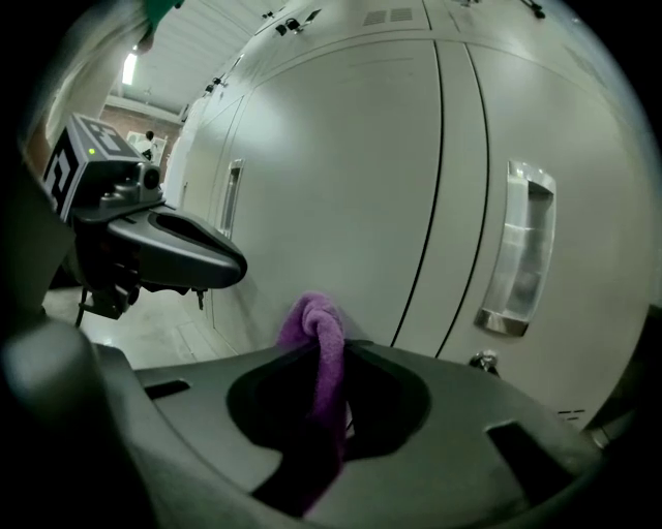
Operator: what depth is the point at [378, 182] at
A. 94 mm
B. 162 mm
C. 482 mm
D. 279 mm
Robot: A
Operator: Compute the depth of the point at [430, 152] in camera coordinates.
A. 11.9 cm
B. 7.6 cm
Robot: B
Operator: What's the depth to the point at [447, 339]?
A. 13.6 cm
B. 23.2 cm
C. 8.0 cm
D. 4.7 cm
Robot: C
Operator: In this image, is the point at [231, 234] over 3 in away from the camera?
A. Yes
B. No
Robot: A
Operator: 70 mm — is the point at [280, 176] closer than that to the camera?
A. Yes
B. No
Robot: B
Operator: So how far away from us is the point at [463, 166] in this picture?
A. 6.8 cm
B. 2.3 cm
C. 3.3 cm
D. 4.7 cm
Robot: A
